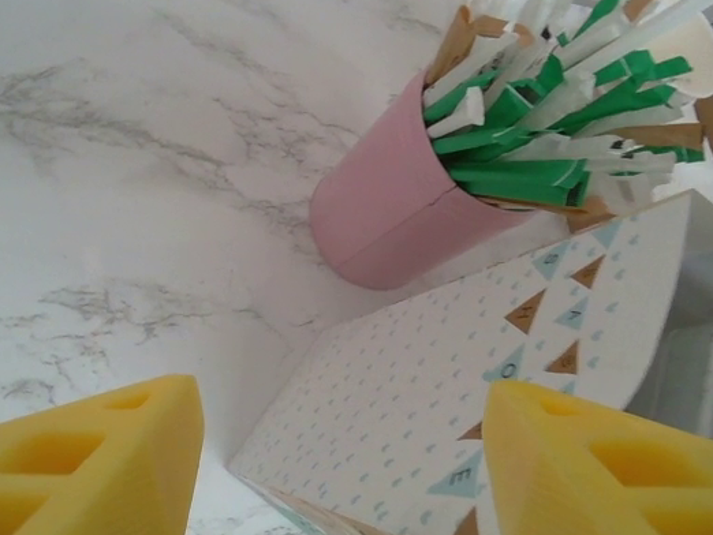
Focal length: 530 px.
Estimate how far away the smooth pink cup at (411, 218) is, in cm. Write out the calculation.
Physical size ~ 9.2 cm
Edge pixels: (358, 144), (443, 262)
Apparent size = sqrt((443 - 358)**2 + (262 - 144)**2) = 145 px
Depth = focal length * physical size / apparent size = 530 * 9.2 / 145 = 33.6 cm
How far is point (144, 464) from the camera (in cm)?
7.0
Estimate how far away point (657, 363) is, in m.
0.132
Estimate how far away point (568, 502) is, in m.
0.062
